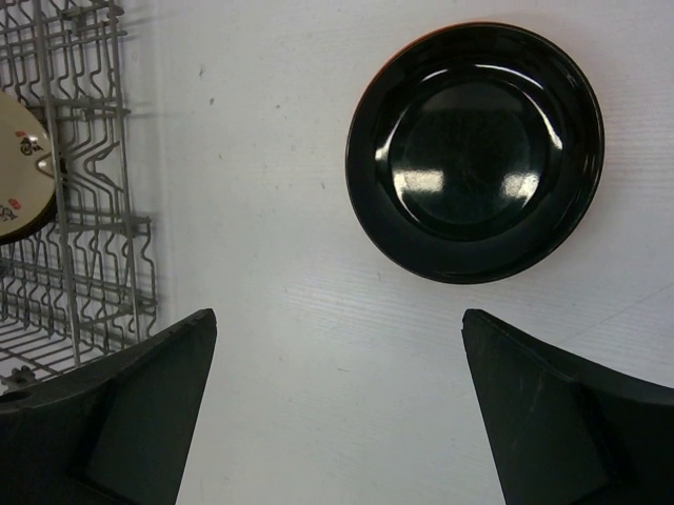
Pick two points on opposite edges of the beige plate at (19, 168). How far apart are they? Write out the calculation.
Physical size ≈ 13.3 cm
Edges: (28, 110), (28, 236)
Size in the image = 236 - 110 = 126 px
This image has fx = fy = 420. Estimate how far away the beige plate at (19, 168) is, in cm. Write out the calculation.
Distance from the camera = focal length * physical size / size in the image = 420 * 13.3 / 126 = 44.3 cm
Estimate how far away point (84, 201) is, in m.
0.455
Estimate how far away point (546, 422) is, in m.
0.090
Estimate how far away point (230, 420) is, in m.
0.404
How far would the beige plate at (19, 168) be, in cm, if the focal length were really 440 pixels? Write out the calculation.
Distance from the camera = focal length * physical size / size in the image = 440 * 13.3 / 126 = 46.4 cm
